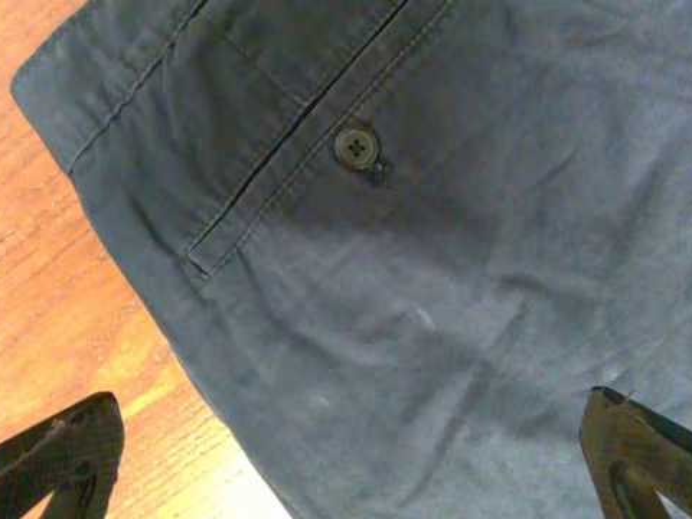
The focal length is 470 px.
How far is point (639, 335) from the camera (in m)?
0.156
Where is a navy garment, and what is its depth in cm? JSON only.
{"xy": [401, 312], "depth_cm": 16.6}
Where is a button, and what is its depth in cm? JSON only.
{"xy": [356, 142], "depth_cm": 16.5}
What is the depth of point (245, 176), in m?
0.169
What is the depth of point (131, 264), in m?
0.178
